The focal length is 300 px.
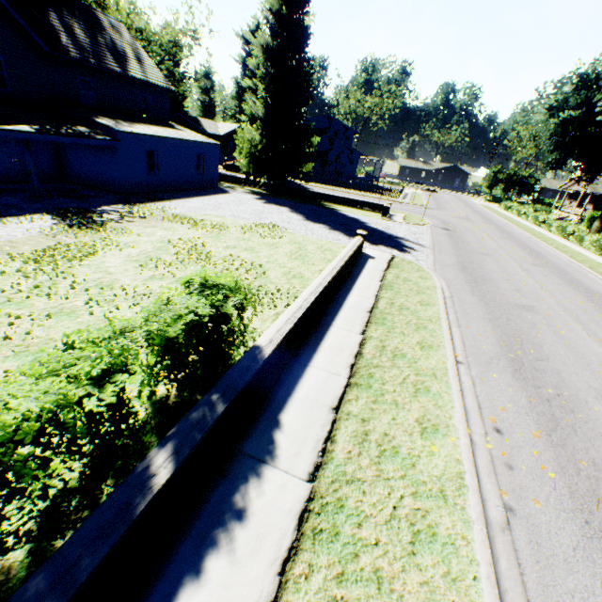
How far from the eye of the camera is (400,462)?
4.30 m

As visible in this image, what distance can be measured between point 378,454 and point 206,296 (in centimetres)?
346

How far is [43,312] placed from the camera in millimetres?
6461

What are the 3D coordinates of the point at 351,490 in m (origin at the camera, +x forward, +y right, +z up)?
(3.84, 0.64, -2.42)

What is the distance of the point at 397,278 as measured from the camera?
37.2 feet

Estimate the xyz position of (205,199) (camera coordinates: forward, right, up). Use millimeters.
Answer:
(20531, -6512, 6897)

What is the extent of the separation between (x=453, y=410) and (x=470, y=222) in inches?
1165

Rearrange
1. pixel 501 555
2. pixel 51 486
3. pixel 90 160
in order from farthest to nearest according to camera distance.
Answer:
pixel 90 160 > pixel 501 555 > pixel 51 486

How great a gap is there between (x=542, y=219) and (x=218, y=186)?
35.0 m

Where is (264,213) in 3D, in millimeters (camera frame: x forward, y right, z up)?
(19406, -2335, 5670)

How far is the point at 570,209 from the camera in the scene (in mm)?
50094

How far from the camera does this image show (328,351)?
21.4 ft

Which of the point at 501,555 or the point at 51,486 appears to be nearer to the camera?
the point at 51,486

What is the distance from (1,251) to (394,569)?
476 inches

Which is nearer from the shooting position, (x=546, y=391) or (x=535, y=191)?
(x=546, y=391)

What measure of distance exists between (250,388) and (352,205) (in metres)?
25.2

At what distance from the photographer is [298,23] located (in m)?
22.1

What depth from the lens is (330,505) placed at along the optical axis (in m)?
3.64

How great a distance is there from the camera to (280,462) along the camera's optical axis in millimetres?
4055

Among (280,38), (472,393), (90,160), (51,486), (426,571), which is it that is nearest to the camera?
(51,486)

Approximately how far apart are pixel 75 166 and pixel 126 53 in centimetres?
1140

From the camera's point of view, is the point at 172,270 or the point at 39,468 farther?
the point at 172,270

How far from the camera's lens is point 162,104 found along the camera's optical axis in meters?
25.3
